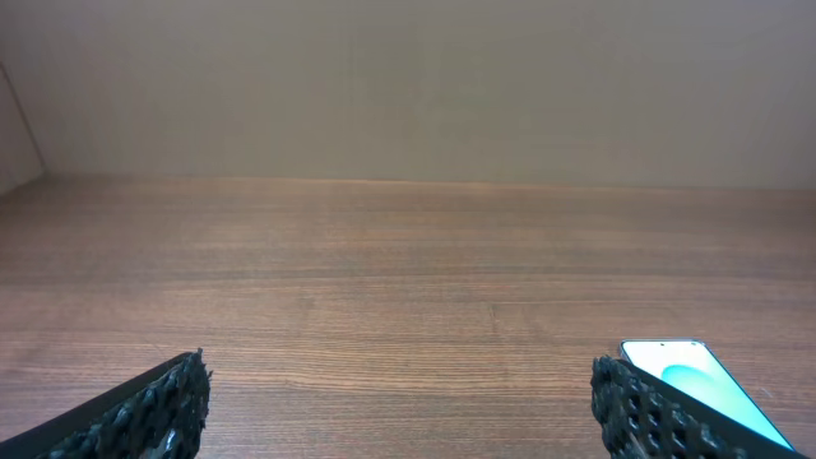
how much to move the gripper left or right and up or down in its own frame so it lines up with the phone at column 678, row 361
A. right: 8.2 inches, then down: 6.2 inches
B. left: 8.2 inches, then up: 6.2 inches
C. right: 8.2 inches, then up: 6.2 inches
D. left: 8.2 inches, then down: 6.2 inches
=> A. right: 8.2 inches, then down: 6.2 inches
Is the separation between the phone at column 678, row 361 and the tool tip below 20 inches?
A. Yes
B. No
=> A. Yes
